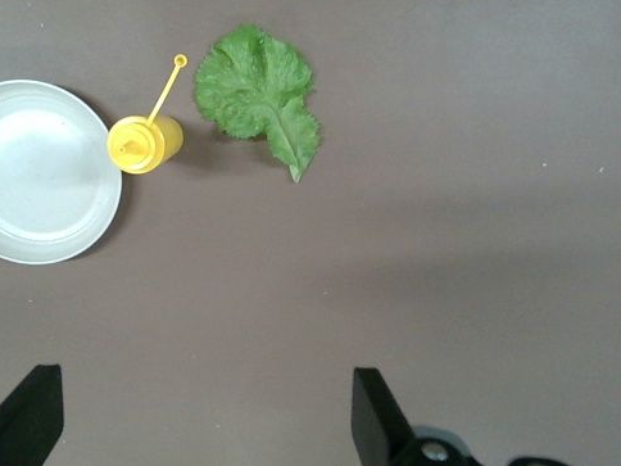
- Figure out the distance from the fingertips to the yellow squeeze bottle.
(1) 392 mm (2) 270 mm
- (2) 270 mm
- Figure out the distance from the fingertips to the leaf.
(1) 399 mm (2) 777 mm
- (1) 399 mm
